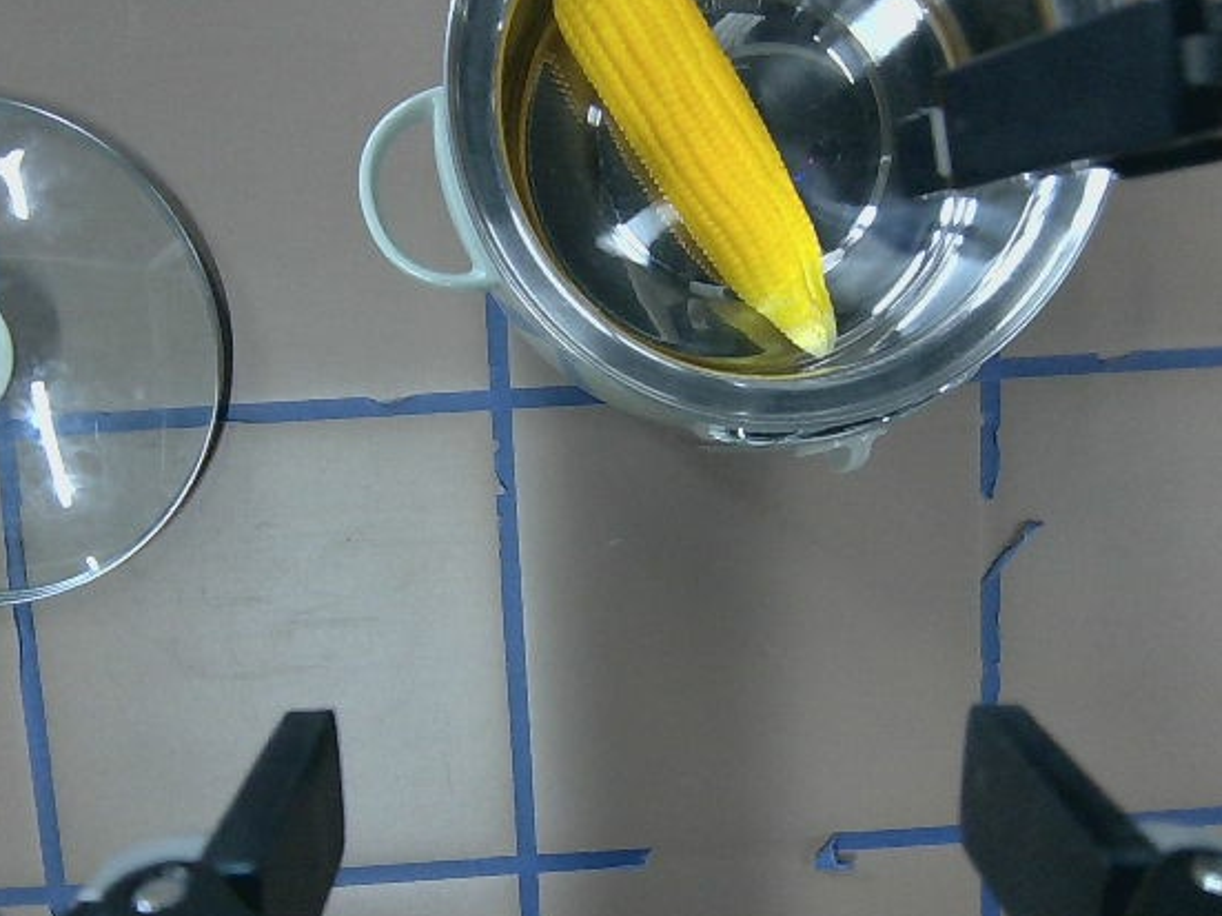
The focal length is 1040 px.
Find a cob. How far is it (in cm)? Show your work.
Position in the image: (637, 34)
Edge pixels: (655, 182), (758, 117)
Size in pixels = √((758 − 655)² + (182 − 117)²) = 122 px
True size ≈ 4.7 cm
Depth = focal length × true size ÷ size in pixels = 1040 × 4.7 ÷ 122 = 40.1 cm
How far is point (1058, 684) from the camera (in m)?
0.530
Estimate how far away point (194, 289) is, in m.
0.493
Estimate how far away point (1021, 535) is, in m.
0.519
